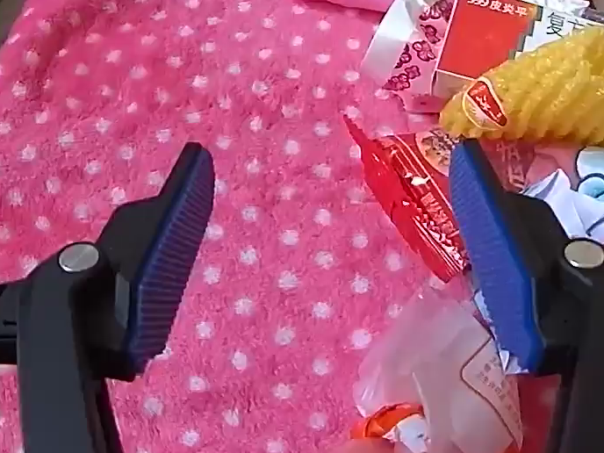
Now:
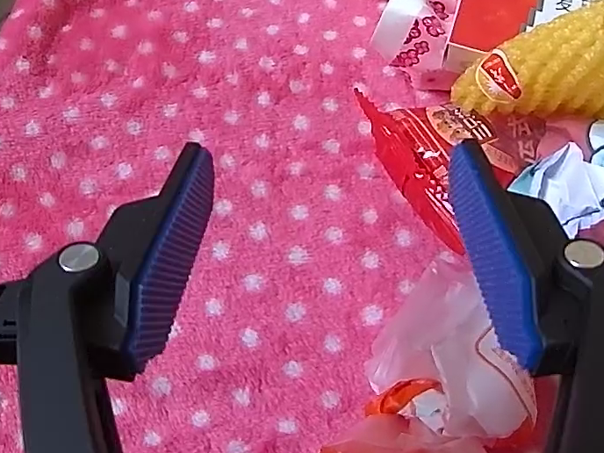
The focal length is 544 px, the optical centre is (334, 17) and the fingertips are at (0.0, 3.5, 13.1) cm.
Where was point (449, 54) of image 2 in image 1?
[438, 80]
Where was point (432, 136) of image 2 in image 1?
[420, 163]
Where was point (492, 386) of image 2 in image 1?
[475, 412]
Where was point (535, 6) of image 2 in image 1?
[524, 30]
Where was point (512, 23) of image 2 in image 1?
[501, 48]
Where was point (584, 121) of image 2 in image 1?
[572, 148]
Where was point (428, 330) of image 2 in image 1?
[414, 355]
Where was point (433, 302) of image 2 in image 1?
[419, 327]
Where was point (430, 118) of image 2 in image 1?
[419, 144]
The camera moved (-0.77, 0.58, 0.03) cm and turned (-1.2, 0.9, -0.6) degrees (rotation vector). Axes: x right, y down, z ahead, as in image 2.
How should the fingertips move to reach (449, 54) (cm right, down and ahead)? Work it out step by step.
Same point in image 1: (438, 80)
Lens distortion: small
Corrected for the turn = (438, 80) rotated by (1.2, -0.9, 0.6) degrees = (428, 69)
Parallax in x = 428 - 449 = -21 px
Pixels from centre = 428 - 334 = 94 px
Depth = (focal length × move right - pixels from centre × move ahead) / parallax = (544 × (-0.77) - 94 × 0.03) / (-21) = (-418.88 - 2.82) / (-21) = -421.7 / (-21) = 20.1 cm
Right of the camera ≈ 4.4 cm
Down from the camera ≈ 1.4 cm
From the fingertips = (right, down, depth) - fingertips = (4.4, 1.4, 20.1) - (0.0, 3.5, 13.1) = (4.4, -2.1, 7.0) cm
Would closing now pinch that exact spot? no
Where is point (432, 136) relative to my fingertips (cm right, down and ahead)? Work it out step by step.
Same point in image 1: (420, 163)
Lens distortion: small
Corrected for the turn = (420, 163) rotated by (1.2, -0.9, 0.6) degrees = (409, 151)
Parallax in x = 409 - 432 = -23 px
Pixels from centre = 409 - 334 = 75 px
Depth = (focal length × move right - pixels from centre × move ahead) / parallax = (544 × (-0.77) - 75 × 0.03) / (-23) = (-418.88 - 2.25) / (-23) = -421.13 / (-23) = 18.3 cm
Right of the camera = (x - centre x) × depth / focal length = (432 - 334) × 18.3 / 544 = 3.3 cm
Down from the camera = (y - centre y) × depth / focal length = (136 - 17) × 18.3 / 544 = 4.0 cm
From the fingertips = (right, down, depth) - fingertips = (3.3, 4.0, 18.3) - (0.0, 3.5, 13.1) = (3.3, 0.5, 5.2) cm
Would closing now pinch that exact spot? no
